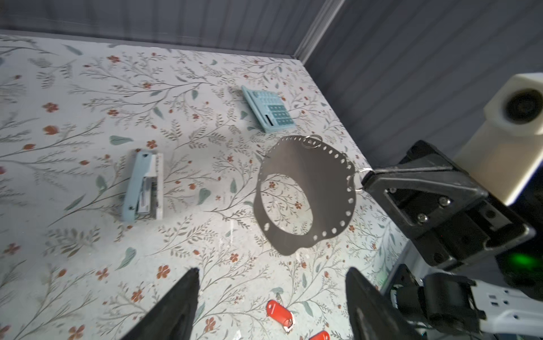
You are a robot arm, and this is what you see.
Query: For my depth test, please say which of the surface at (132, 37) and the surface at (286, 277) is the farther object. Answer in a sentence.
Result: It would be the surface at (132, 37).
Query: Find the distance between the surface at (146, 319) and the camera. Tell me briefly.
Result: Maybe 6.5 centimeters.
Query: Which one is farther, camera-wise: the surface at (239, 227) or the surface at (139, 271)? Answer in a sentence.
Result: My answer is the surface at (239, 227).
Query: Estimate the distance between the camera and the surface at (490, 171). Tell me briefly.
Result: Estimated at 15.6 centimeters.
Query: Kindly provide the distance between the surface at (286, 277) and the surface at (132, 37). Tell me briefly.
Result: ~59.6 centimeters
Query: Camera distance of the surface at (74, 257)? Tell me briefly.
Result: Close to 23.7 centimeters.
